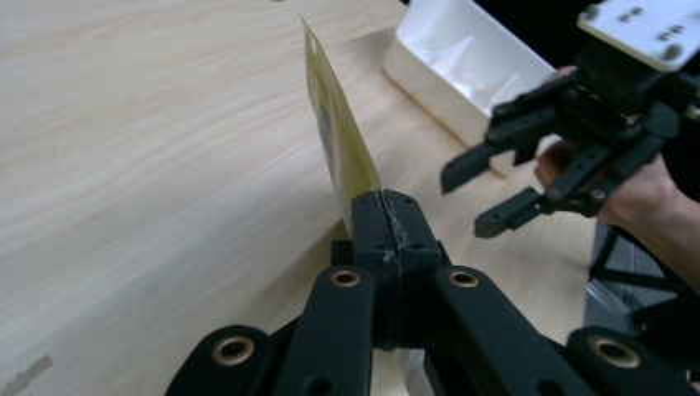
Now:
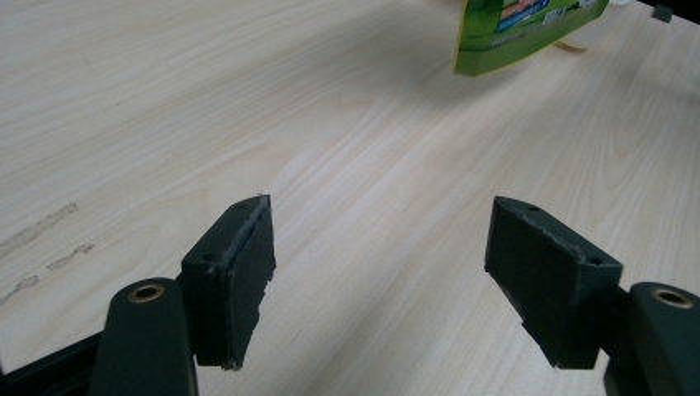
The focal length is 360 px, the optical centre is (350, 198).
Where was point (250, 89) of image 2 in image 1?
[230, 207]
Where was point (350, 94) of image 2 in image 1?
[322, 217]
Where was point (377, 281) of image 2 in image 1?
out of view
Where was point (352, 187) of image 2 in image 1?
hidden
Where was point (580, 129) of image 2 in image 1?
[497, 260]
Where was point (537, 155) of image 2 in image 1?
hidden
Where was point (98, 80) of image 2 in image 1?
[67, 184]
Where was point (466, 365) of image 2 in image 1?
out of view
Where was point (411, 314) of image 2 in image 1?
out of view
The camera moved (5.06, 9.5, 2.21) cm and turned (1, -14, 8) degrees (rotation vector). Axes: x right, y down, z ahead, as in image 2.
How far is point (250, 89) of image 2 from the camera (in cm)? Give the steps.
Same point in image 1: (230, 207)
Lens distortion: small
With the camera's turn undone = (230, 207) rotated by (-1, 14, -8) degrees = (324, 223)
Disparity in y = 223 - 89 = 134 px
Pixels from centre = 223 - 198 = 25 px
Depth = (focal length * move down - pixels from centre * move ahead) / disparity = (360 * 9.5 - 25 * 2.21) / 134 = (3420 - 55.25) / 134 = 3364.75 / 134 = 25.1 cm
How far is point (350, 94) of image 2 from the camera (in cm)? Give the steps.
Same point in image 1: (322, 217)
Lens distortion: small
With the camera's turn undone = (322, 217) rotated by (-1, 14, -8) degrees = (414, 221)
Disparity in y = 221 - 94 = 127 px
Pixels from centre = 221 - 198 = 23 px
Depth = (focal length * move down - pixels from centre * move ahead) / disparity = (360 * 9.5 - 23 * 2.21) / 127 = (3420 - 50.83) / 127 = 3369.17 / 127 = 26.5 cm
